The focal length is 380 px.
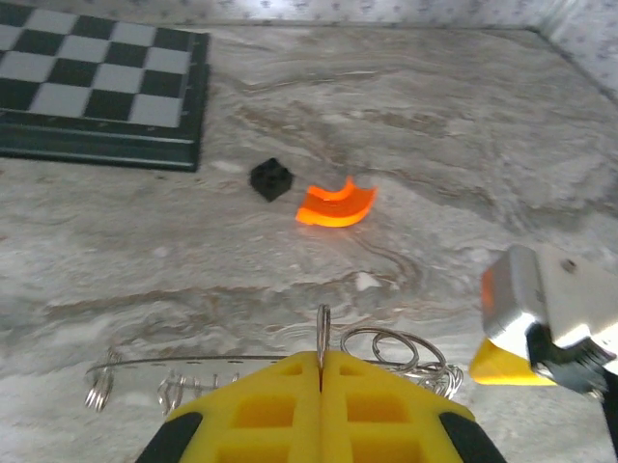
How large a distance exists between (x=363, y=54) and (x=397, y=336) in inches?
16.82

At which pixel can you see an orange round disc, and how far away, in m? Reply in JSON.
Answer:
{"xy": [335, 204], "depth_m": 0.366}

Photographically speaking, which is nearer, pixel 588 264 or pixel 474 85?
pixel 588 264

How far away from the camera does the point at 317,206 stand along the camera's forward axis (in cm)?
36.0

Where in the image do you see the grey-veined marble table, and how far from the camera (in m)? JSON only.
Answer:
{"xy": [435, 125], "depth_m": 0.495}

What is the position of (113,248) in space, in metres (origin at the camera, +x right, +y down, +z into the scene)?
(-0.164, 0.013, 0.309)

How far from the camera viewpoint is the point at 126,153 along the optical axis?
0.34 meters

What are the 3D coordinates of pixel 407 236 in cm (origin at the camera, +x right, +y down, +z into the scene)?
(9.5, 0.5, 38.0)

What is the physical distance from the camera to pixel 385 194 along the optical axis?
1.336 ft

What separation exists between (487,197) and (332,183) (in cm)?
18.6

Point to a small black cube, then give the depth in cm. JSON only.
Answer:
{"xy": [270, 179], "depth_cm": 36.2}

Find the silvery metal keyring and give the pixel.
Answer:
(324, 337)

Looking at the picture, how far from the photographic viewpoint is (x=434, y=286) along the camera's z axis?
1.160 ft

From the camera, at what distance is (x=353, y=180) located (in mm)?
409

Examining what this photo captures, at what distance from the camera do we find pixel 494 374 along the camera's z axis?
0.774 ft

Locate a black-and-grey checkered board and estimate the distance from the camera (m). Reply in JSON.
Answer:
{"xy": [97, 87], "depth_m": 0.350}

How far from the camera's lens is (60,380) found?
0.819 ft

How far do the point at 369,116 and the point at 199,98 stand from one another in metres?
0.21

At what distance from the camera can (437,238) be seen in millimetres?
388

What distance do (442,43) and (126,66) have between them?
19.63 inches

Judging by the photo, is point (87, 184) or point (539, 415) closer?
point (539, 415)

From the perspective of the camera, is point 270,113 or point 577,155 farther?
point 577,155
